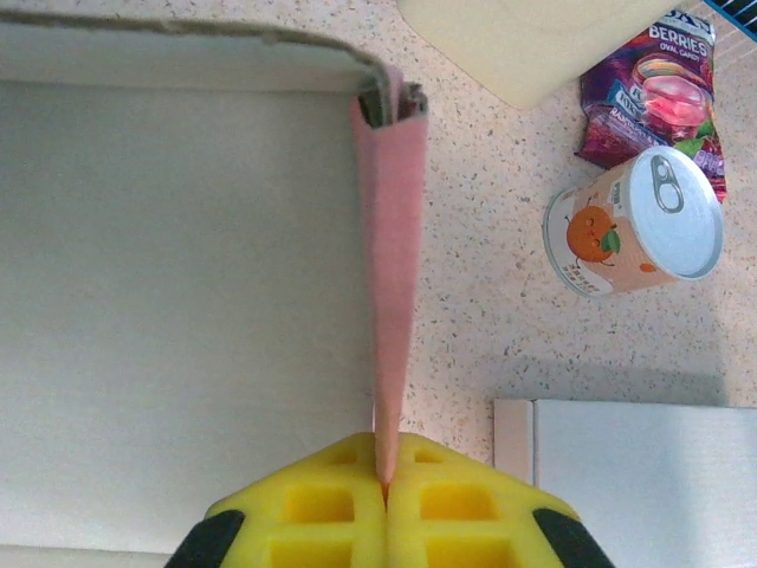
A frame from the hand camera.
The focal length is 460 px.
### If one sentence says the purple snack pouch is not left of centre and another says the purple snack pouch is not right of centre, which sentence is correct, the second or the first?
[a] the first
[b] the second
a

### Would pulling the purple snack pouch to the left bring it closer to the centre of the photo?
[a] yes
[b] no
a

